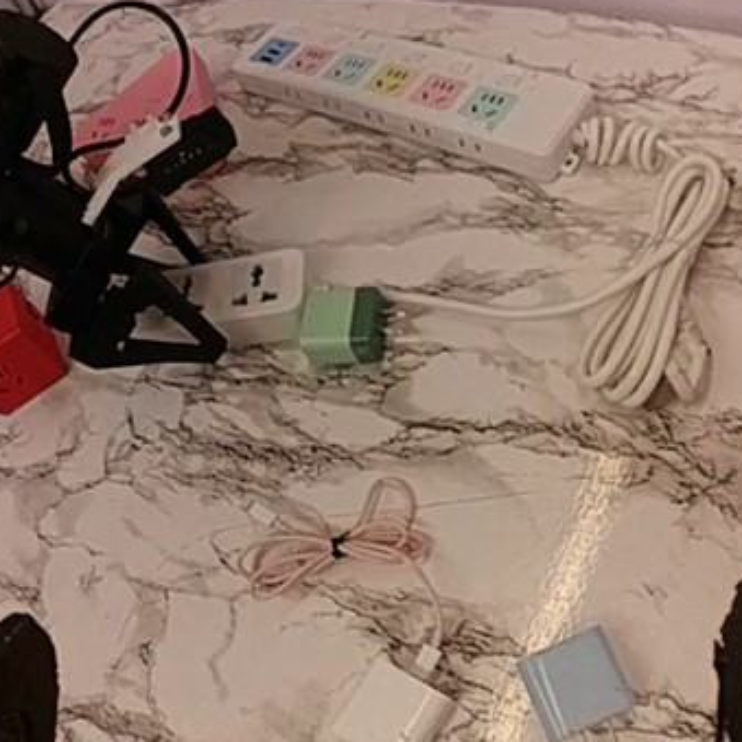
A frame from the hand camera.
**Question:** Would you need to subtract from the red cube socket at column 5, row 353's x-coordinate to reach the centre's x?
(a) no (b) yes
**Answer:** (a) no

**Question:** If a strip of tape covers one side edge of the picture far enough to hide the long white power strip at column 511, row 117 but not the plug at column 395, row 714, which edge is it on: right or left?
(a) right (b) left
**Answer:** (a) right

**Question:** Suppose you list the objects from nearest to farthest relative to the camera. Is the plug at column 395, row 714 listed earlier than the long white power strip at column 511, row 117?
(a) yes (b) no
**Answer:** (a) yes

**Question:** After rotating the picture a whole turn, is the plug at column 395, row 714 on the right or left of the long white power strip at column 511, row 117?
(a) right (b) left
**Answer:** (b) left

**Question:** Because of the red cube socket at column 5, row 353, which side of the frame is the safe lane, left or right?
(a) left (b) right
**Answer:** (b) right

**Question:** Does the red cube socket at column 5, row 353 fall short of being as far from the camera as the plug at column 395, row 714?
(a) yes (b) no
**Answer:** (b) no

